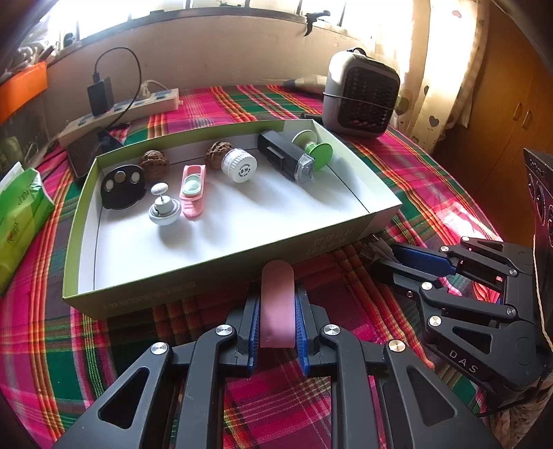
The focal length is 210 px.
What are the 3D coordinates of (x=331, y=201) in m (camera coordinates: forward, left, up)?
(0.188, -0.051, 0.031)

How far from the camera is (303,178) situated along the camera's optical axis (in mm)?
193

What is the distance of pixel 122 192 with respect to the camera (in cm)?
14.2

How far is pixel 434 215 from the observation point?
0.209 meters

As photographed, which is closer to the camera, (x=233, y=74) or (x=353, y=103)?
(x=353, y=103)

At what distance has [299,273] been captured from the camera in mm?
141

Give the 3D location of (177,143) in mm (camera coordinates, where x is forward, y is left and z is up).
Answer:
(176, 95, 89)

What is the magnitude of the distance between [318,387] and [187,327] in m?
0.084

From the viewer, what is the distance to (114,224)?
139 millimetres

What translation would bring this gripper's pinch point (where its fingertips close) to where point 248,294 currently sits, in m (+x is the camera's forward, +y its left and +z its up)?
(-0.025, 0.014, 0.004)

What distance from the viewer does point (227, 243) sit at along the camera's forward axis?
0.481ft

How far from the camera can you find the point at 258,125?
202 mm

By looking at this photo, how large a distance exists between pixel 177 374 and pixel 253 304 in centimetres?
4.9

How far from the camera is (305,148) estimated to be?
20.1 cm

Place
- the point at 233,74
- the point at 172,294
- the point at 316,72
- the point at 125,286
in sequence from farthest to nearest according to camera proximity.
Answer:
the point at 316,72 > the point at 233,74 > the point at 172,294 > the point at 125,286

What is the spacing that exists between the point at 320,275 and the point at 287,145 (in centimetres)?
12.2

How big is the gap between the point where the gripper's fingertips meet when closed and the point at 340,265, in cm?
5.2

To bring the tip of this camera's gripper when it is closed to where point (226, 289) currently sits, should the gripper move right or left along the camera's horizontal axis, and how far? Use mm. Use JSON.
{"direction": "left", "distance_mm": 30}

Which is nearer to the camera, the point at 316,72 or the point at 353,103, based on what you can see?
the point at 353,103

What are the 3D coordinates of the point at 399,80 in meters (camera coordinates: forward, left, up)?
(0.218, -0.187, 0.233)

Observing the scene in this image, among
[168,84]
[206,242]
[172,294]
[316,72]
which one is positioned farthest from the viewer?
[316,72]

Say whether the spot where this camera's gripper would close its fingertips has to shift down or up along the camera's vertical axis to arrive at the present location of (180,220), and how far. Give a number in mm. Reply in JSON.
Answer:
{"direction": "up", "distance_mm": 46}

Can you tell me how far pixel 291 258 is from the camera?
0.131m

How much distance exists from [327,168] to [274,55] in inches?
17.17

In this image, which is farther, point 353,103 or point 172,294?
point 353,103

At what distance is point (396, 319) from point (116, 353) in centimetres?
19.0

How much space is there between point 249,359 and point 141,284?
63mm
